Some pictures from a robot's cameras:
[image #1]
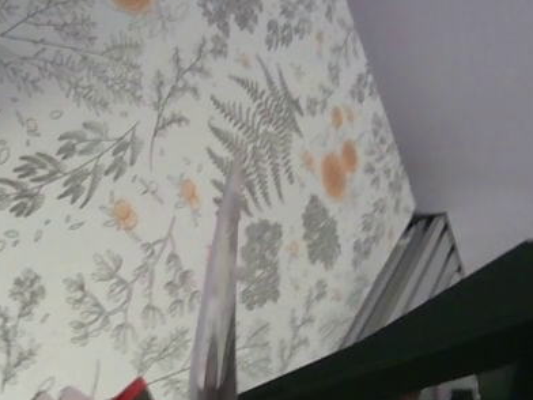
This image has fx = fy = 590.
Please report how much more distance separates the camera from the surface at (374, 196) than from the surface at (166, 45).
8.7 inches

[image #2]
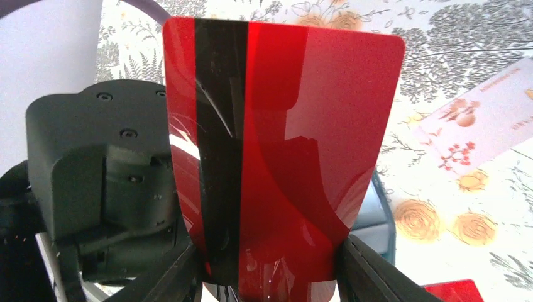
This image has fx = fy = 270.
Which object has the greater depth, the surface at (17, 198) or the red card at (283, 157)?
the surface at (17, 198)

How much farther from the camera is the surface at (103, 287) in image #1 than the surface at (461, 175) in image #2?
2.9 inches

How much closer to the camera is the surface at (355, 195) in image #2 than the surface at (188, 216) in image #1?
11.1 inches

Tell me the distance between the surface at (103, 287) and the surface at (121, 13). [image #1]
6.2 inches

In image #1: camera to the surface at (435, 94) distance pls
26.3 inches

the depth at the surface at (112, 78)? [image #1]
12.7 inches

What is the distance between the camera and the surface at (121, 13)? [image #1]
13.3 inches

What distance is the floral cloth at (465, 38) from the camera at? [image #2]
8.8 inches

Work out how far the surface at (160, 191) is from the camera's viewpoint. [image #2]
4.8 inches

